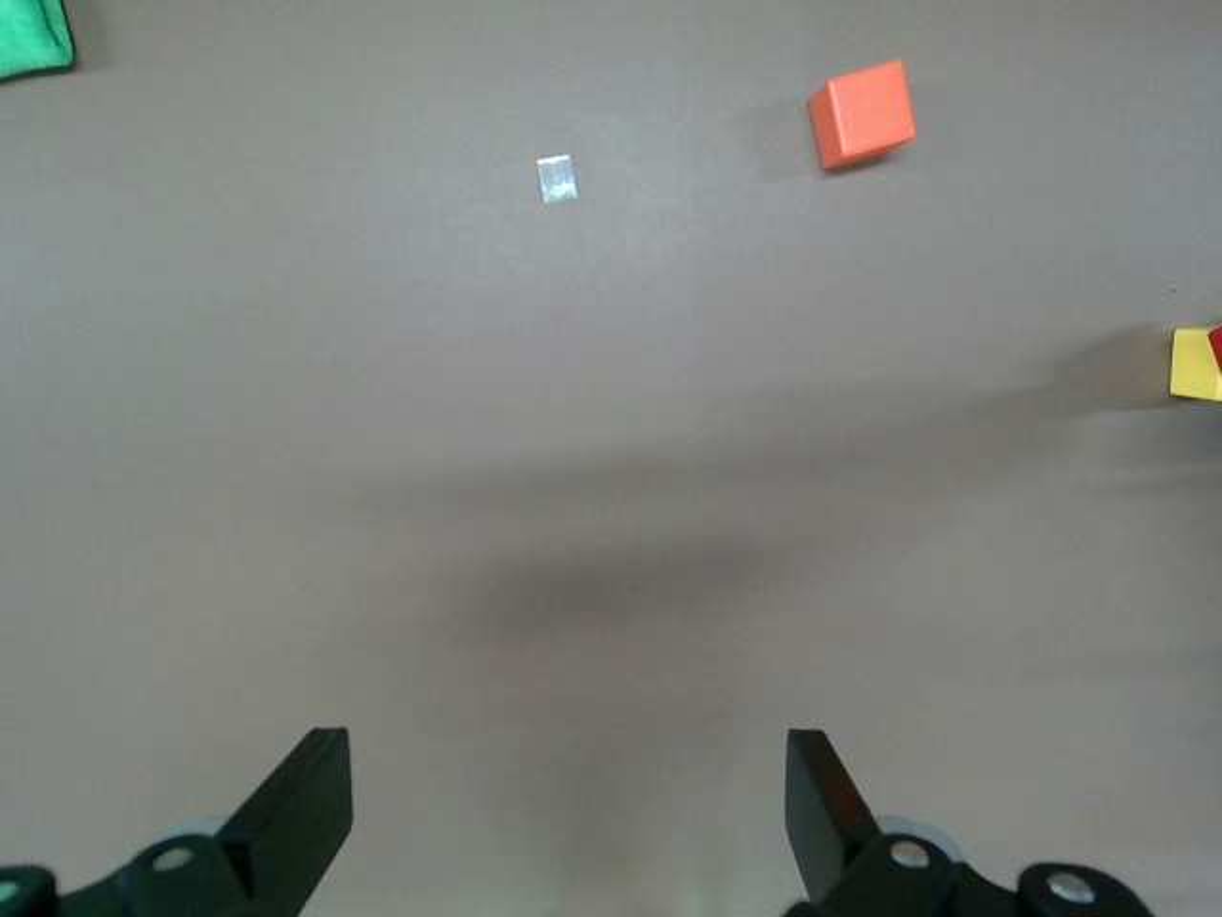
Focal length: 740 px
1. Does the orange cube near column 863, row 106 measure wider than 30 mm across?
Yes
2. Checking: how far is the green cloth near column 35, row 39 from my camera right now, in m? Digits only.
0.495
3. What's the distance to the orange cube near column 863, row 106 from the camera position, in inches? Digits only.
18.8
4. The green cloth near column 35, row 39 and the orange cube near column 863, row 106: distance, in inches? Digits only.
21.8
